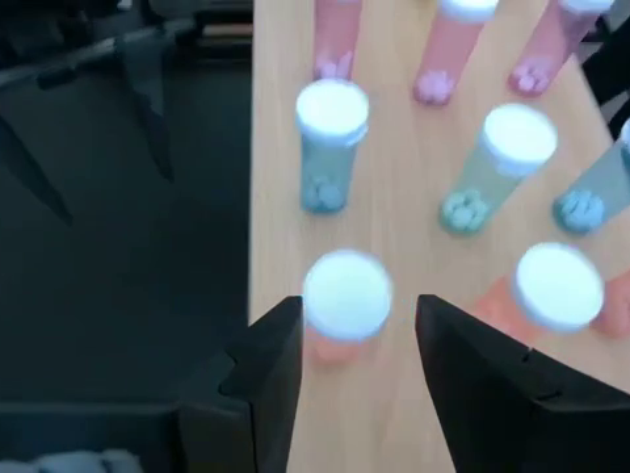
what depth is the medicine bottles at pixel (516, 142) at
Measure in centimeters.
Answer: It's roughly 15.6 centimeters from the lens.
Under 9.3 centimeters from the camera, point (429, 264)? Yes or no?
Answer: no
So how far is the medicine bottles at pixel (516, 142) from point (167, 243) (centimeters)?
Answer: Somewhere around 28.5 centimeters.
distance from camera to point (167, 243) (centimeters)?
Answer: Its depth is about 35.6 centimeters.
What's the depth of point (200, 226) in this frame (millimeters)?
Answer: The camera is 365 millimeters from point (200, 226).
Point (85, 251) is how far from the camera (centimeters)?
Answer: Its depth is about 35.0 centimeters.
